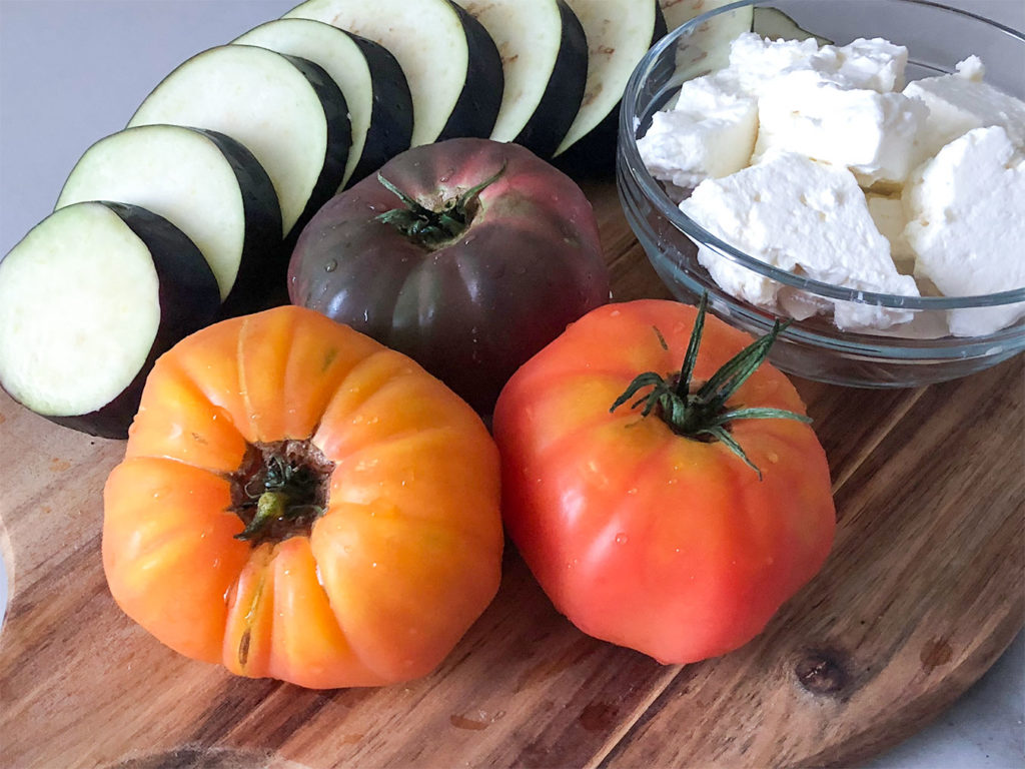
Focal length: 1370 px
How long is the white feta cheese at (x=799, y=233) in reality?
0.063 metres
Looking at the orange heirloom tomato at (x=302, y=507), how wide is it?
0.087 metres
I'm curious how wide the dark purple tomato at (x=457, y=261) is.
0.081 metres
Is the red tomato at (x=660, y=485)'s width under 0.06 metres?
No
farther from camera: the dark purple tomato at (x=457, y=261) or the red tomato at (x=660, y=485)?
The dark purple tomato
